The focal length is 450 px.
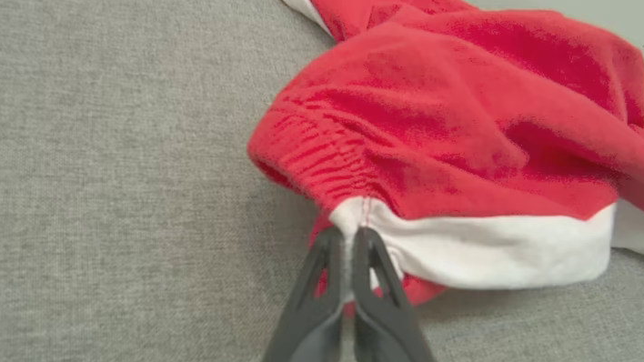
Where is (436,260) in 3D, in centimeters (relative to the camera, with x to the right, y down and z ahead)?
(3.1, 2.2, 11.9)

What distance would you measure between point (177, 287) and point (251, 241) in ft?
0.091

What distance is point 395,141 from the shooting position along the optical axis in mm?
125

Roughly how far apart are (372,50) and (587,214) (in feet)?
0.297

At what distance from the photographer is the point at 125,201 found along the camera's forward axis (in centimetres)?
13.6

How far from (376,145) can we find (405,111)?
0.014 m

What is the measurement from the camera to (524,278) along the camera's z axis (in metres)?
0.130

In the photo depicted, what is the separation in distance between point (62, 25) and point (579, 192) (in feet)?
0.649

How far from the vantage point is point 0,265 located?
113 millimetres

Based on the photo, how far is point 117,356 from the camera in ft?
0.363

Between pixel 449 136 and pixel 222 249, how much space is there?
0.077m

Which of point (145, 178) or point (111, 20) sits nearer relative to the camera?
point (145, 178)

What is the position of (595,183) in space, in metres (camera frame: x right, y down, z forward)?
(0.100, 0.001, 0.159)

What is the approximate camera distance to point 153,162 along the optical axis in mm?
148

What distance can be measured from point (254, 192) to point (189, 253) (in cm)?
3.2

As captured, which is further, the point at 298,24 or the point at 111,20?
the point at 298,24

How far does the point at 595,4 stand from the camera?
0.896 m

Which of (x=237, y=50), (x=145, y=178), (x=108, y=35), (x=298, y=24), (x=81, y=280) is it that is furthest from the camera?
(x=298, y=24)

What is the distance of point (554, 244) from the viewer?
134 millimetres

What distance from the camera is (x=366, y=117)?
12.6 centimetres

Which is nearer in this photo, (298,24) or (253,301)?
(253,301)

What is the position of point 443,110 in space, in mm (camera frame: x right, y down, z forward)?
(35, -20, 127)

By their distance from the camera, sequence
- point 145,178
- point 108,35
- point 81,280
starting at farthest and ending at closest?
point 108,35 > point 145,178 > point 81,280
